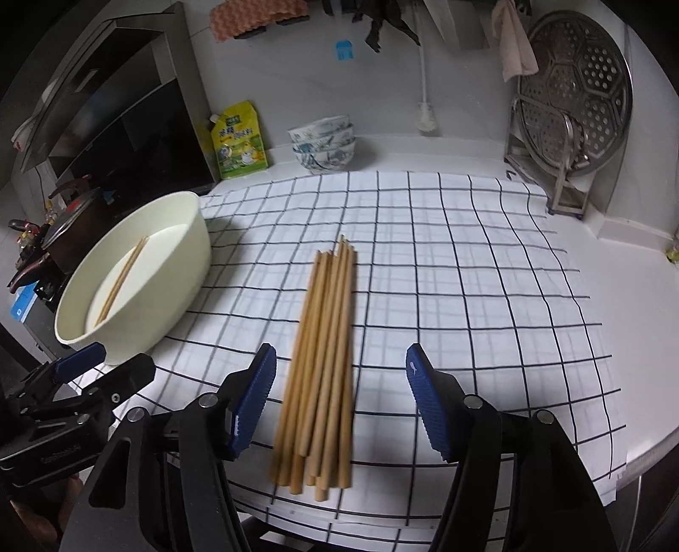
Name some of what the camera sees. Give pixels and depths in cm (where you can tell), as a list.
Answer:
- checked cloth [446, 255]: 27.5 cm
- chopsticks [323, 361]: 20.7 cm
- kitchen table [594, 297]

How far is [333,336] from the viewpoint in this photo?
22.1 cm

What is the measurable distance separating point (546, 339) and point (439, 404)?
0.195 m

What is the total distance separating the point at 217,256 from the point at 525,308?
0.383 meters

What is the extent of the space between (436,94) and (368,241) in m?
0.376

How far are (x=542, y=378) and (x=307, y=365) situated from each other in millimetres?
205

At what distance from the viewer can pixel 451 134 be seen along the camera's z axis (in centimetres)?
44.7

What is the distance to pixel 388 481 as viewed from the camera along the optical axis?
14.1cm

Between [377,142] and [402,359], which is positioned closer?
[402,359]

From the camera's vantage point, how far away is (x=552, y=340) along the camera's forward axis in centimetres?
18.3

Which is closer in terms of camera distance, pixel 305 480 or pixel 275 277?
pixel 305 480

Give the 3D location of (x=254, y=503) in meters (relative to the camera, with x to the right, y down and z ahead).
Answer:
(-0.064, 0.158, 0.136)

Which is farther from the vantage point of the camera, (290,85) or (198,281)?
(290,85)

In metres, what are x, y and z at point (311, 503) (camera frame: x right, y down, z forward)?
(-0.021, 0.149, 0.136)

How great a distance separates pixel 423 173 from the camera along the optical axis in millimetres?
353

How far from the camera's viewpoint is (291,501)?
137 mm

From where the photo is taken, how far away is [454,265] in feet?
0.867

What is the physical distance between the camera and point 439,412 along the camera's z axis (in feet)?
0.241
